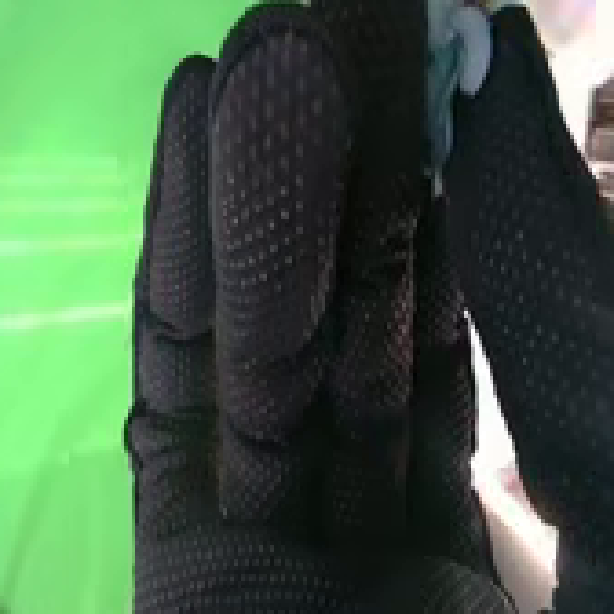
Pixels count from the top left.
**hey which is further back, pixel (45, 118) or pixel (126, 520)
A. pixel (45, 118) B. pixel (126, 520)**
B

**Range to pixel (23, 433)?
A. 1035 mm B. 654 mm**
A

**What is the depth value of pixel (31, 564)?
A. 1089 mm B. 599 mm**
A

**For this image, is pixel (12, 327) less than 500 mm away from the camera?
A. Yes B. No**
B

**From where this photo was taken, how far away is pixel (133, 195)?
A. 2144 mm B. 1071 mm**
B

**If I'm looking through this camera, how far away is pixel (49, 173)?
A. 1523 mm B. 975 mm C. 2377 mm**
B

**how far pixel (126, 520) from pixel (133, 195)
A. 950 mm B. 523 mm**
B

